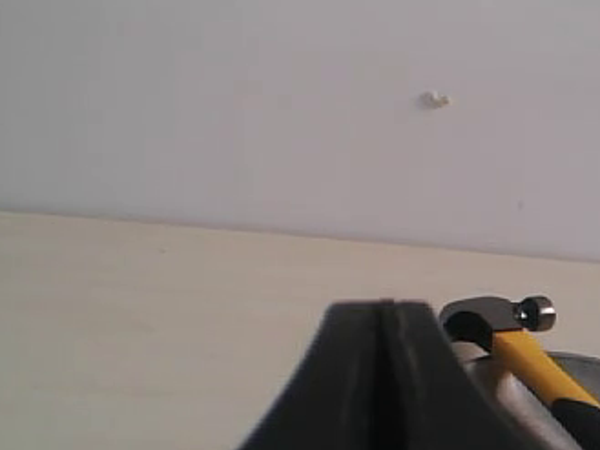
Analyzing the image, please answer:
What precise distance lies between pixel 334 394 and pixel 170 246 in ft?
1.93

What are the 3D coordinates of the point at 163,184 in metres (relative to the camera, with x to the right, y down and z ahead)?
(-0.103, -0.031, 0.690)

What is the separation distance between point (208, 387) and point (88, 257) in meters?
0.17

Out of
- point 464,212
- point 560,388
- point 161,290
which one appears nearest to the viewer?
point 560,388

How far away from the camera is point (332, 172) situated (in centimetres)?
69.1

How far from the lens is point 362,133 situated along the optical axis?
67.7cm

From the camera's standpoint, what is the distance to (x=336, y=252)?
69.6cm

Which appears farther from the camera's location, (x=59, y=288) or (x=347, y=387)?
(x=59, y=288)

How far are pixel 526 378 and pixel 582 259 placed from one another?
0.24 meters

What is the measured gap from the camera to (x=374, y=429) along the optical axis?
0.317 ft

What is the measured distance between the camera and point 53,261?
2.074ft

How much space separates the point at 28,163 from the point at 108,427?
0.26 metres

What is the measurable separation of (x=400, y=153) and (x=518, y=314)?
0.536 ft

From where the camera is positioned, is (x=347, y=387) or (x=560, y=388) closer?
(x=347, y=387)

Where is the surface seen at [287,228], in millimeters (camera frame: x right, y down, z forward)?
(-10, 3, 713)

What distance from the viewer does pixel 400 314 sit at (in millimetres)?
112

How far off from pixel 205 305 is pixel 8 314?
0.12m

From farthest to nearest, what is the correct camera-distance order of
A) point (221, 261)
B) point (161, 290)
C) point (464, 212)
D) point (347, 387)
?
point (464, 212) → point (221, 261) → point (161, 290) → point (347, 387)

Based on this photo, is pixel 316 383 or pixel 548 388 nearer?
pixel 316 383

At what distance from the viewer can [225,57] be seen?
644 millimetres

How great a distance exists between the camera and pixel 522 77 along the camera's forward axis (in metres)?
0.66

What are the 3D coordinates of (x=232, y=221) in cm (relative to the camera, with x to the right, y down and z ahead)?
(-5.2, -0.3, 70.8)

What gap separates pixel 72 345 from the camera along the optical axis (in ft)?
1.79
